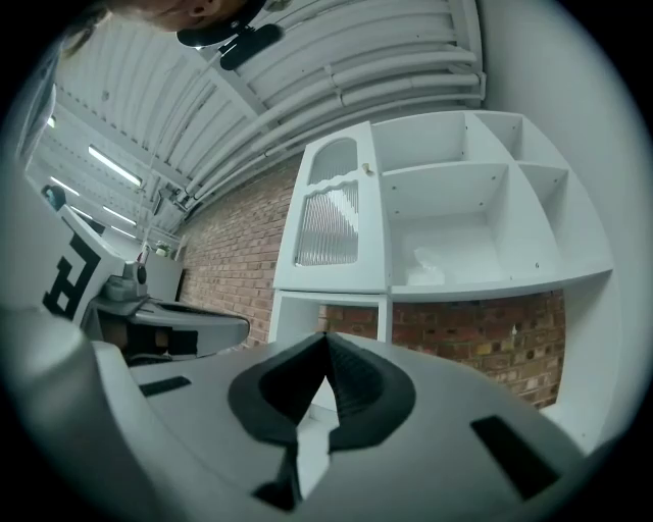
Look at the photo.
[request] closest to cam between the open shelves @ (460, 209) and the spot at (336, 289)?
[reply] the spot at (336, 289)
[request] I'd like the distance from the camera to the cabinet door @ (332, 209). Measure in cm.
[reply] 41.3 centimetres
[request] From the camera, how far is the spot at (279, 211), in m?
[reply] 1.036 metres
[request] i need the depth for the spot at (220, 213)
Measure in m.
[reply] 1.577 metres
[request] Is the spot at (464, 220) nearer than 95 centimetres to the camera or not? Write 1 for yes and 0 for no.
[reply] 1
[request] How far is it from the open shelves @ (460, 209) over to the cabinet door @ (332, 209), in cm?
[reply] 46.4 centimetres
